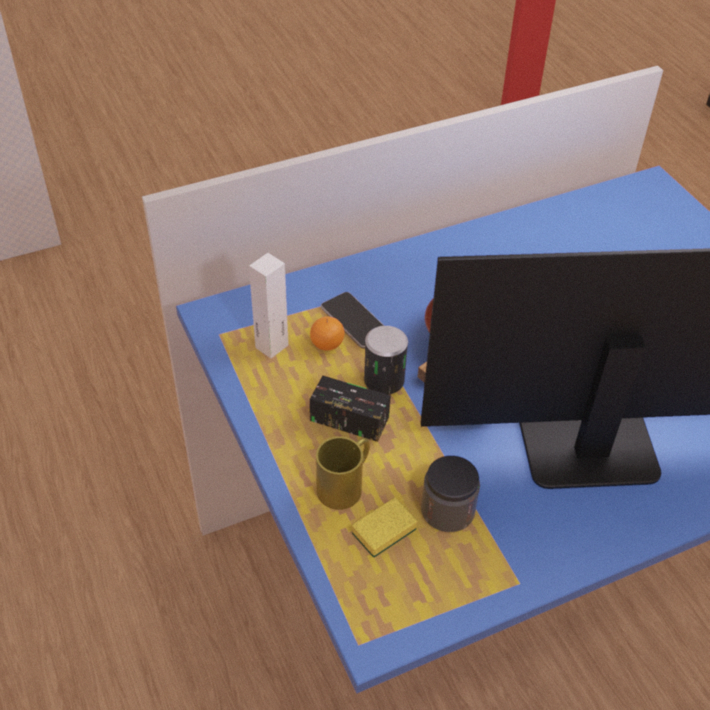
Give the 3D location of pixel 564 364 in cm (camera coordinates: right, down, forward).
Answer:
(32.6, 1.5, 153.9)

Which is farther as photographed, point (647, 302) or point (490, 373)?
point (490, 373)

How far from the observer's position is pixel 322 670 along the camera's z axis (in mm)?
2397

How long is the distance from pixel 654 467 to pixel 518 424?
0.24 m

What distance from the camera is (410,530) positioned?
1.57 meters

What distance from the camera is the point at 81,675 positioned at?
237.7 cm

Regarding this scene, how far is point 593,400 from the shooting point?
157.0 centimetres

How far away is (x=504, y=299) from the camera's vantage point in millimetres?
1426

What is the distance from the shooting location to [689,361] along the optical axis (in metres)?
1.55

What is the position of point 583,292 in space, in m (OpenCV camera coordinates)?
(0.330, -0.090, 1.426)

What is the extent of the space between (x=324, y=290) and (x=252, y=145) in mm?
2047

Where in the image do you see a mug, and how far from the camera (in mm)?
(340, 461), 1632 mm

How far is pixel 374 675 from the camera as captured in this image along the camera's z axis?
55.87 inches

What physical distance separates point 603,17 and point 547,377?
353.3cm

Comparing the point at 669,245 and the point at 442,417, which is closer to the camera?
the point at 442,417

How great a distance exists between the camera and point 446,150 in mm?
2061

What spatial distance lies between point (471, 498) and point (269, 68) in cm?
311.9

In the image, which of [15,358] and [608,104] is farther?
[15,358]

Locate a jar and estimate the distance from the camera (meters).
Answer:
[450,493], 1.517 meters
